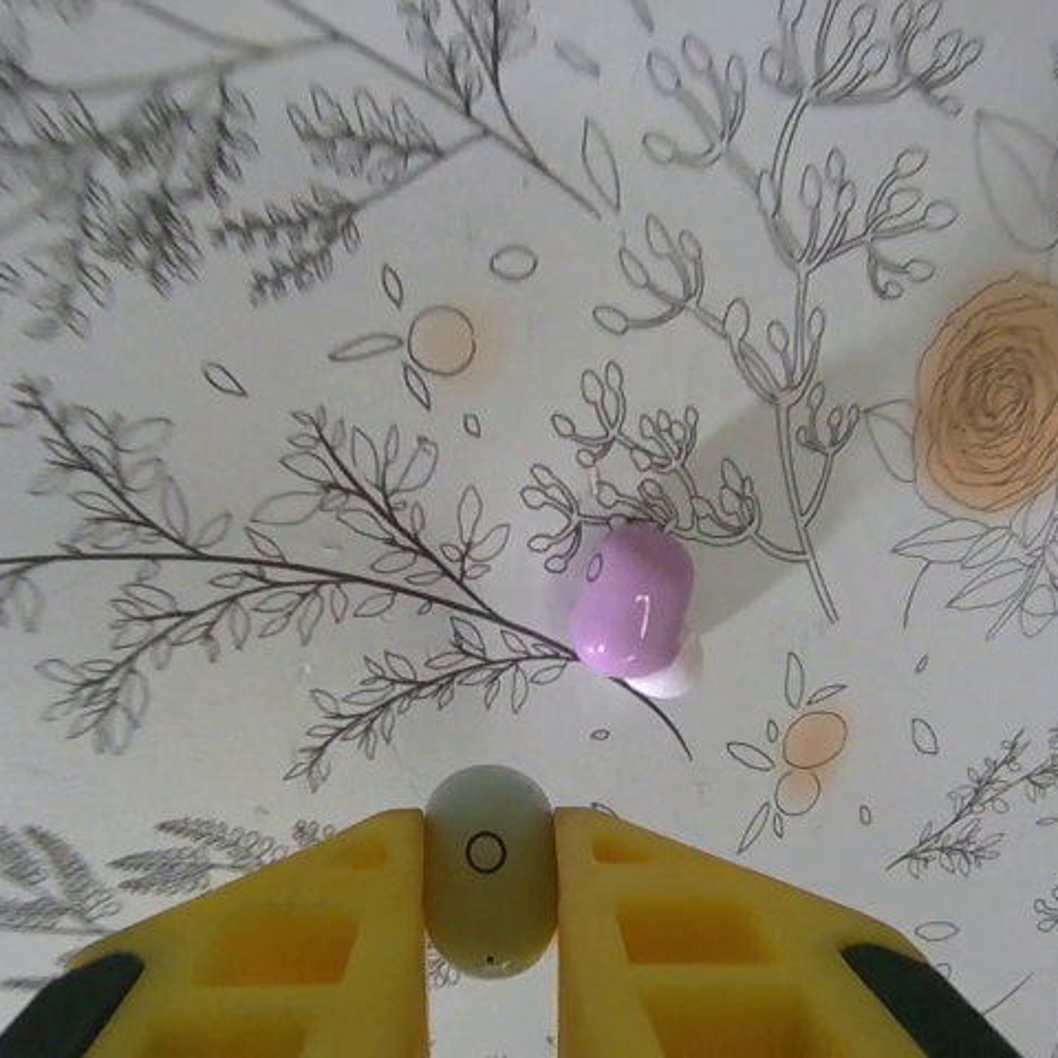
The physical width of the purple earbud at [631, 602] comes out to 1.5 cm.
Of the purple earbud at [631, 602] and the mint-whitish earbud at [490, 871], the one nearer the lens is the mint-whitish earbud.
